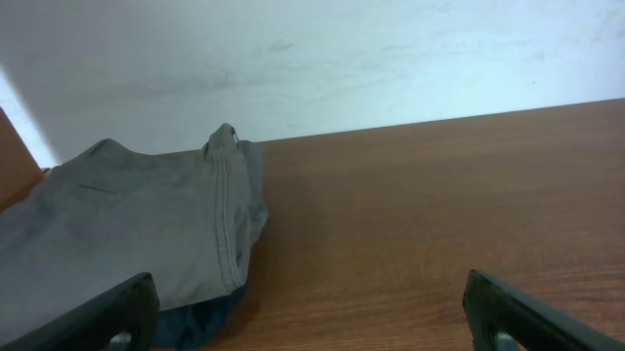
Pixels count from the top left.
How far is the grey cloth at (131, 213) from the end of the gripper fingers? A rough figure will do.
approx. 254 millimeters
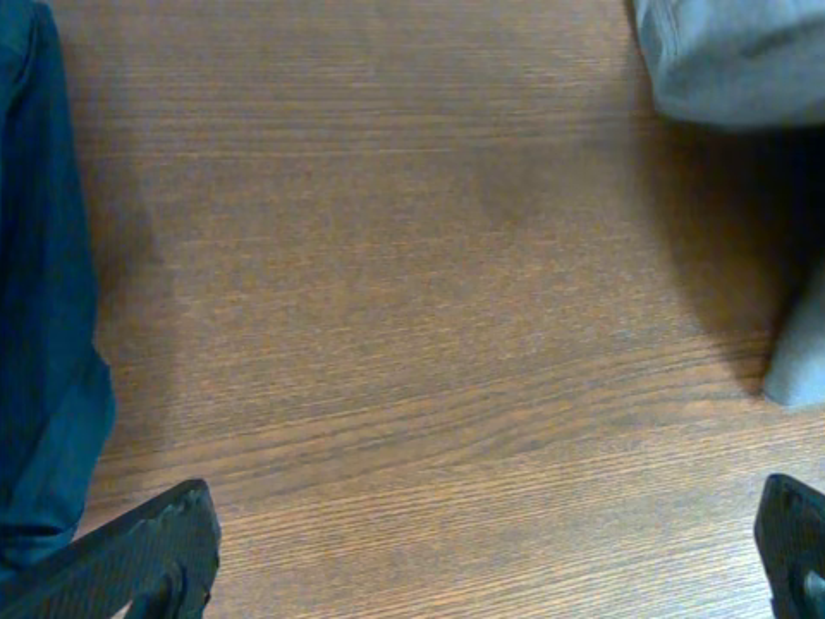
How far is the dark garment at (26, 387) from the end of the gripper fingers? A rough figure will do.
approx. 214 millimeters
